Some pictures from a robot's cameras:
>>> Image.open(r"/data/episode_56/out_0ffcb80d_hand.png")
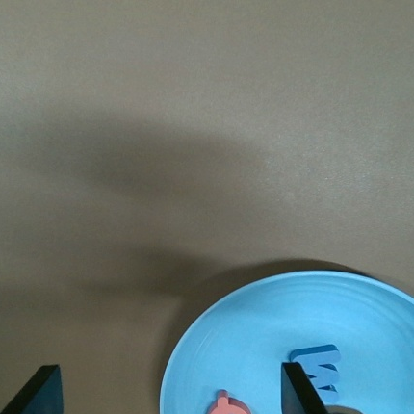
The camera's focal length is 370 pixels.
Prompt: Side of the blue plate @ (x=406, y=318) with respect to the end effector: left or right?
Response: right

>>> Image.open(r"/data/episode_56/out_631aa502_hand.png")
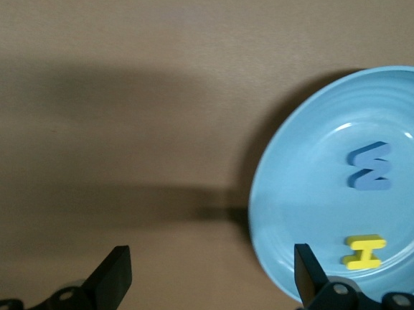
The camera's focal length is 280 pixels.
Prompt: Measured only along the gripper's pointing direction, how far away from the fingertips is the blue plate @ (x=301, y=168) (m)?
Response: 0.052 m

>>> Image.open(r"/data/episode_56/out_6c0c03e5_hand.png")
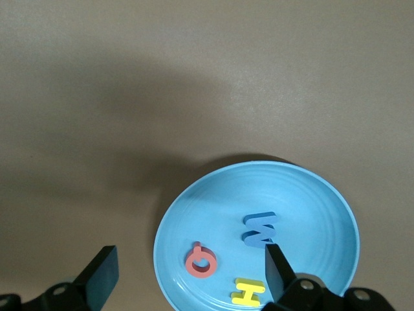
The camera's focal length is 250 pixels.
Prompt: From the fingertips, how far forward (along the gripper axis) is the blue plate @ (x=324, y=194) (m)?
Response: 0.071 m

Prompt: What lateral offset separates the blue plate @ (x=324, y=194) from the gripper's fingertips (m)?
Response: 0.120 m to the right

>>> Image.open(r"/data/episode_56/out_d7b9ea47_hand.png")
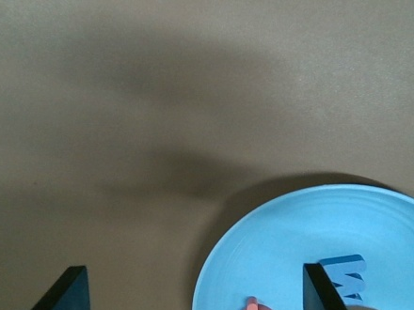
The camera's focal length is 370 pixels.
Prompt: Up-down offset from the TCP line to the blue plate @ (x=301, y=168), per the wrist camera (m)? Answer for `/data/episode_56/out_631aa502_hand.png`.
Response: 0.038 m up

